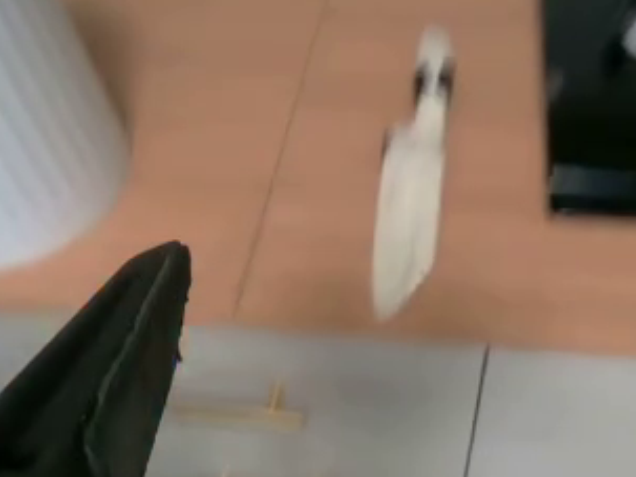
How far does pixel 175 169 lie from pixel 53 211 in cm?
8.5

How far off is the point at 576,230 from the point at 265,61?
277 mm

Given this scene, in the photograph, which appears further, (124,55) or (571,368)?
(124,55)

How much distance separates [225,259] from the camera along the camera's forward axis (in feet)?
1.492

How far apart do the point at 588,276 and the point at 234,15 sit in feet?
1.199

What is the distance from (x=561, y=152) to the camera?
0.475 metres

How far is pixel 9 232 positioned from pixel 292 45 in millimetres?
255

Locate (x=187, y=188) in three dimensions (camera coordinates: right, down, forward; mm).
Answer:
(-89, -34, 492)

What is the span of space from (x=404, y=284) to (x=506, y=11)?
0.916 feet

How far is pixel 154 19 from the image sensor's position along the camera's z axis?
603 mm

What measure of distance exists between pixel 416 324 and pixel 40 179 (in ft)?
0.811

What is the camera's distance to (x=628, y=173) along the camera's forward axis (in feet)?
1.504

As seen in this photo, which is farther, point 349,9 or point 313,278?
point 349,9

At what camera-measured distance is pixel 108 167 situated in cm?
48.7

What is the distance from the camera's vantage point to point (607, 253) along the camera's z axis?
0.425m

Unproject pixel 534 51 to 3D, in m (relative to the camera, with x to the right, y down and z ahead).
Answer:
(0.172, -0.149, 0.538)

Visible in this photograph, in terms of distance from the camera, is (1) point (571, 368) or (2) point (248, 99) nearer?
(1) point (571, 368)

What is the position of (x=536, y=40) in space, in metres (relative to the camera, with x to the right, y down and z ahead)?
(0.175, -0.159, 0.544)

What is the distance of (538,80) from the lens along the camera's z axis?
0.519m

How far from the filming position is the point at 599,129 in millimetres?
484

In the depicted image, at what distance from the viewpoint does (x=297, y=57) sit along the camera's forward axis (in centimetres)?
56.0
